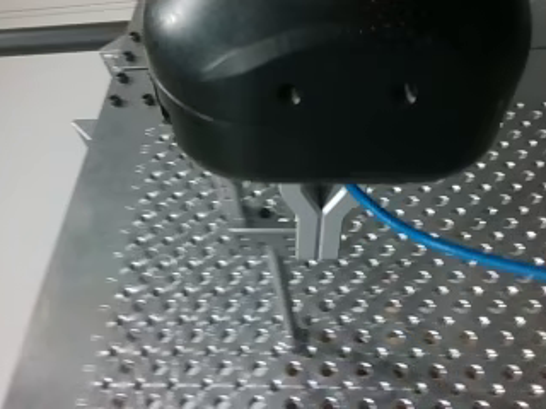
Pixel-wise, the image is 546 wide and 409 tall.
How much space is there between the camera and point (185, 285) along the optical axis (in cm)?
33.9

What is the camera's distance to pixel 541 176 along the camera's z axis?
35.7 cm

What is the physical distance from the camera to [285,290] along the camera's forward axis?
0.860 feet

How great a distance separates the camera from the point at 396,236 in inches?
13.49

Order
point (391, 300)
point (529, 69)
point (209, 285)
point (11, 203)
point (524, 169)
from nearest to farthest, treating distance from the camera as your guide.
point (391, 300)
point (209, 285)
point (524, 169)
point (529, 69)
point (11, 203)

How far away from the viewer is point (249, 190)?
38.0 centimetres

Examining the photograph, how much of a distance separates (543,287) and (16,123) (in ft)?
5.25

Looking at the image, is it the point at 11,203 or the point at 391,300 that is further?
the point at 11,203

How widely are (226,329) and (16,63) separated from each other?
5.673 feet

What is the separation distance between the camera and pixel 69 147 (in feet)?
4.90

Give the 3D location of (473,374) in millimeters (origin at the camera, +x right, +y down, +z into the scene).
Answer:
(111, 94, 284)

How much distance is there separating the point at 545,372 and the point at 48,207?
1.31 m

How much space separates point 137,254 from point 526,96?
318mm

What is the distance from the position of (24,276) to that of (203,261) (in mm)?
1057

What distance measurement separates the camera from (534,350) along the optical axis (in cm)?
28.7

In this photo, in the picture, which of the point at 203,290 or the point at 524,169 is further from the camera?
the point at 524,169

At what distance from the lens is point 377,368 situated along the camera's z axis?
0.29 m

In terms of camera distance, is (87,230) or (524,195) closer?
(524,195)

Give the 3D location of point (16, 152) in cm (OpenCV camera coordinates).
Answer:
(-73.2, -14.8, 150.2)

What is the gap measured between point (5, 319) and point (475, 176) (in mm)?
1141

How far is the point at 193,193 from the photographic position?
0.38 m

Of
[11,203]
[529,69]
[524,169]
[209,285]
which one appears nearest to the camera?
[209,285]

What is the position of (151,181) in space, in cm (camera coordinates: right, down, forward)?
(-9.3, -1.7, 39.7)
